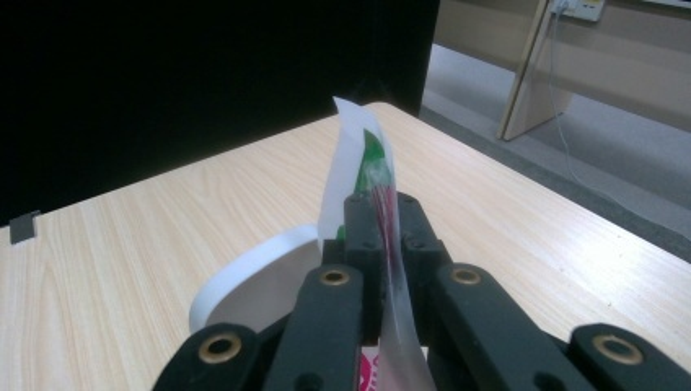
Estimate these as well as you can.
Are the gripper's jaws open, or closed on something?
The gripper is closed on a thin, flexible packet.
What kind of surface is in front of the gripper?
It is a light tabletop with a wood-grain pattern.
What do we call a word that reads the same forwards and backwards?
A word that reads the same in both directions is called a palindrome.
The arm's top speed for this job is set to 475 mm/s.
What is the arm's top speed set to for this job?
475 mm/s
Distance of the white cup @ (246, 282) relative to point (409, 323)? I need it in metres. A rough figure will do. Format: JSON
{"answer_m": 0.07}
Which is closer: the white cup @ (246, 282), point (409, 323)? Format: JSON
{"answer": "point (409, 323)"}
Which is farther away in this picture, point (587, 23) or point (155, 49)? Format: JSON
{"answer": "point (587, 23)"}
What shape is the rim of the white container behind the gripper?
Round
